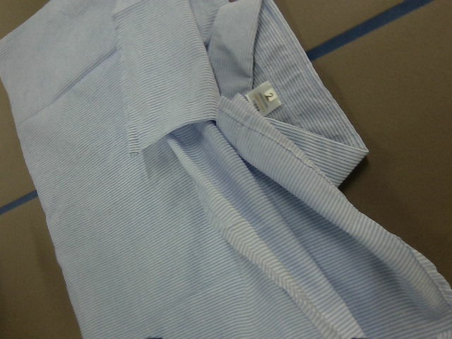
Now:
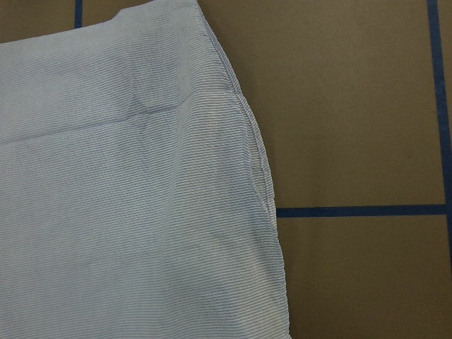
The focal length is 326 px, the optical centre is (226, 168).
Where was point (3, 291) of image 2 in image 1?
[90, 235]
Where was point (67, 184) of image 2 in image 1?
[116, 111]
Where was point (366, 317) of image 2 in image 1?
out of view
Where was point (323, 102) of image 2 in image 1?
out of view
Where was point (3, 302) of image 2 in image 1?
[93, 246]
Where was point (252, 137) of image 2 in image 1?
out of view
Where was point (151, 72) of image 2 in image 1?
out of view
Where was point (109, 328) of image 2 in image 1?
[193, 238]
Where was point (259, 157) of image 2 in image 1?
out of view
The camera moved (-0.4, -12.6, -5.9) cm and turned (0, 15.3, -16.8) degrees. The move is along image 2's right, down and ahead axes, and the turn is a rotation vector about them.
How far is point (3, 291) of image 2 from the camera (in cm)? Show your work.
Match in image 1: (90, 235)
Lens distortion: small
Corrected for the turn = (90, 235) rotated by (0, -15.3, 16.8) degrees = (-44, 183)
Parallax in y = 183 - 291 = -108 px
Pixels from centre = 183 - 168 = 15 px
Depth = (focal length · move down - pixels from centre · move ahead) / parallax = (326 · (-12.6) - 15 · (-5.9)) / (-108) = (-4107.6 - (-88.5)) / (-108) = -4019.1 / (-108) = 37.2 cm
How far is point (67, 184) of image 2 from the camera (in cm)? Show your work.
Match in image 1: (116, 111)
Lens distortion: small
Corrected for the turn = (116, 111) rotated by (0, -15.3, 16.8) degrees = (34, 56)
Parallax in y = 56 - 184 = -128 px
Pixels from centre = 56 - 168 = -112 px
Depth = (focal length · move down - pixels from centre · move ahead) / parallax = (326 · (-12.6) - (-112) · (-5.9)) / (-128) = (-4107.6 - 660.8) / (-128) = -4768.4 / (-128) = 37.3 cm
